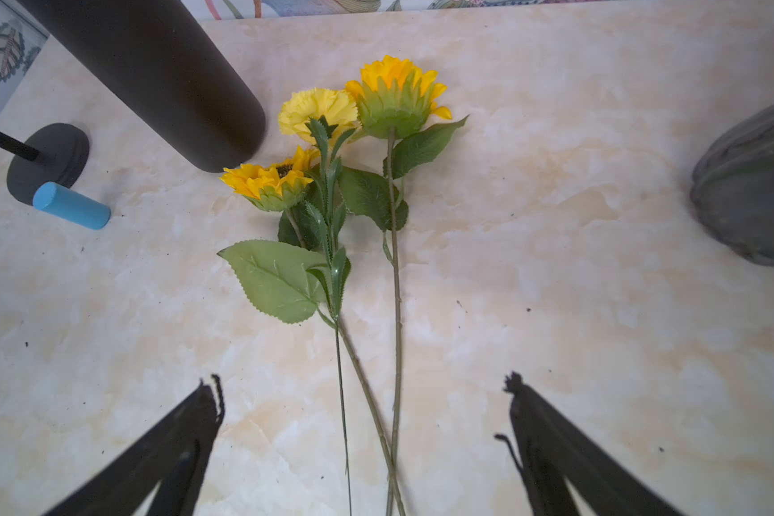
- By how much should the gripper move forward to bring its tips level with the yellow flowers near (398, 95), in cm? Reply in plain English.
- The forward offset of the yellow flowers near (398, 95) from the gripper's fingertips along the gripper's pointing direction is 20.4 centimeters.
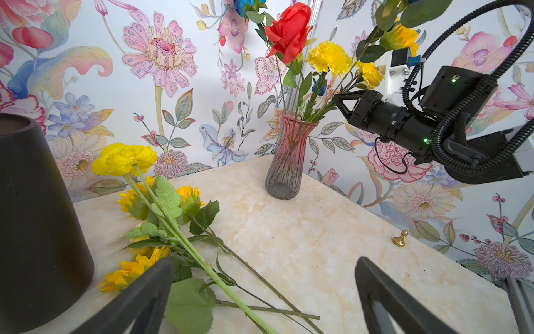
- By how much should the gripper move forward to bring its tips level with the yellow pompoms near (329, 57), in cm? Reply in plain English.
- The forward offset of the yellow pompoms near (329, 57) from the gripper's fingertips along the gripper's pointing direction is 29.2 centimeters.
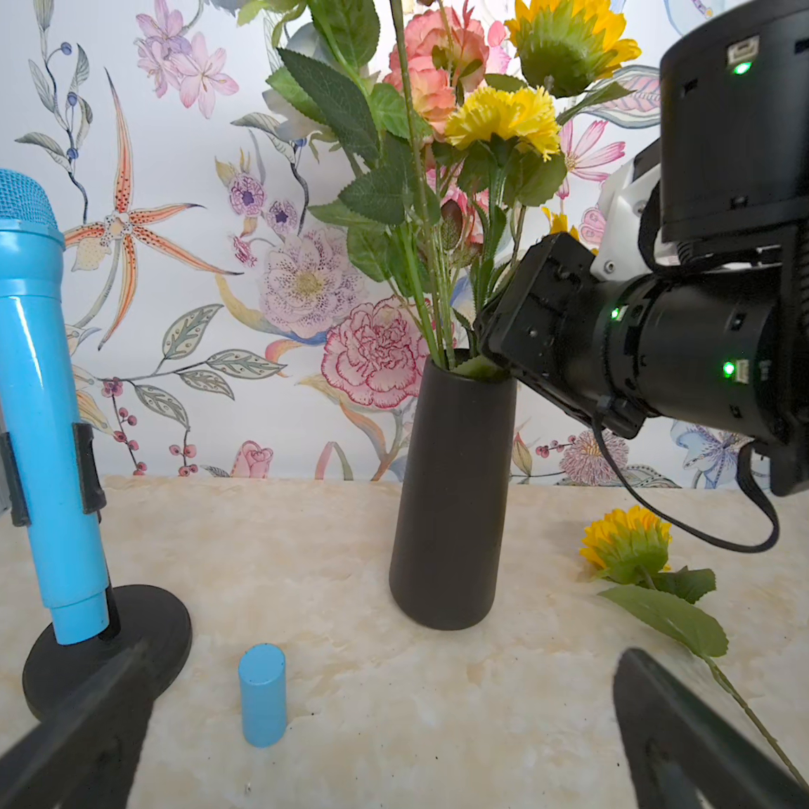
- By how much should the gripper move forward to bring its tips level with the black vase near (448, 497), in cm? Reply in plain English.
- The forward offset of the black vase near (448, 497) from the gripper's fingertips along the gripper's pointing direction is 22.7 centimeters.
